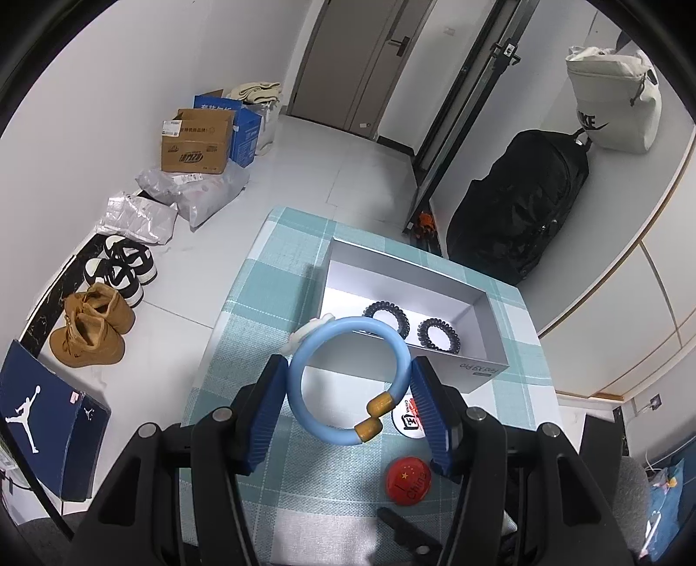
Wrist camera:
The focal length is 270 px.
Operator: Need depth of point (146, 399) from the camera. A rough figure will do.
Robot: approximately 0.46 meters
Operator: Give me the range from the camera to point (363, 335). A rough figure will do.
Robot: approximately 0.18 meters
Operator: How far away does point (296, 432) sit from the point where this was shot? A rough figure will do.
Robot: approximately 0.18 meters
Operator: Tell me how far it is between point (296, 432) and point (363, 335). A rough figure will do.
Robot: approximately 0.09 meters
